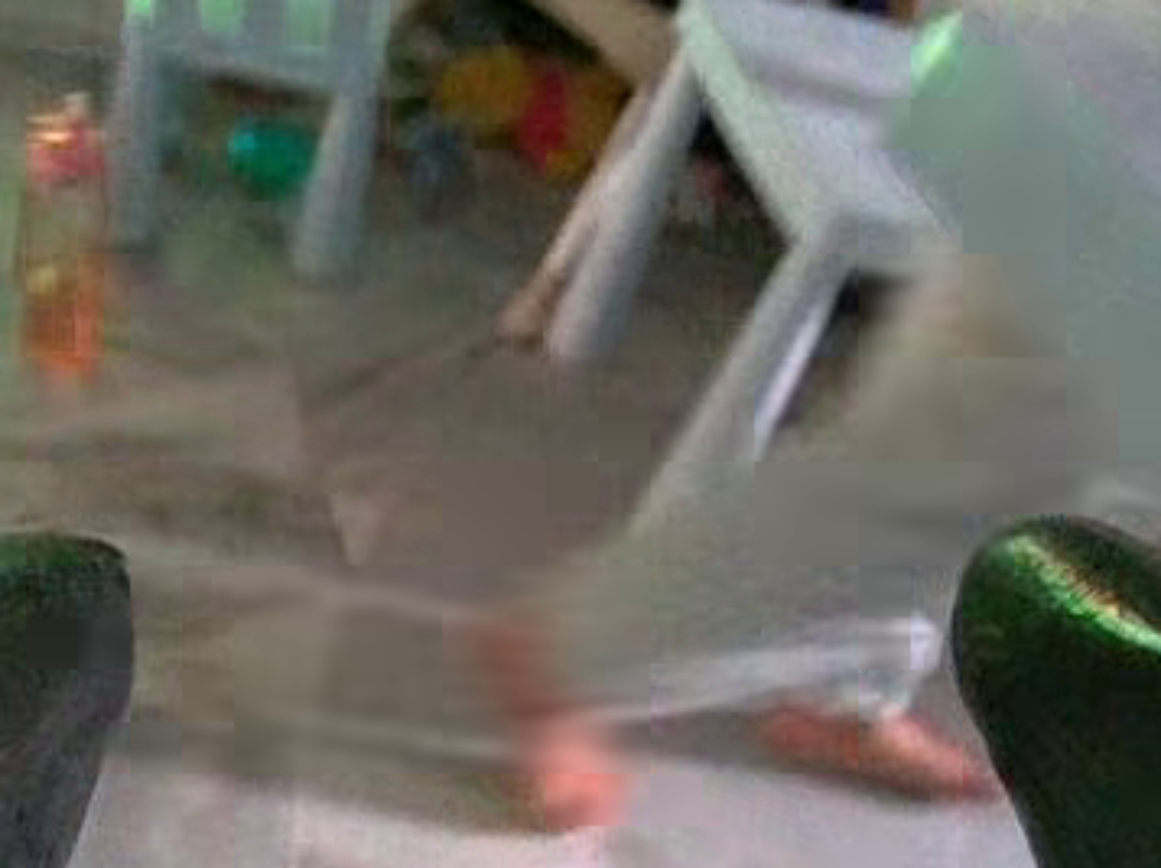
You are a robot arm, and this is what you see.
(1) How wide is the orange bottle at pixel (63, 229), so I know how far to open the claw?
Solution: 8.0 centimeters.
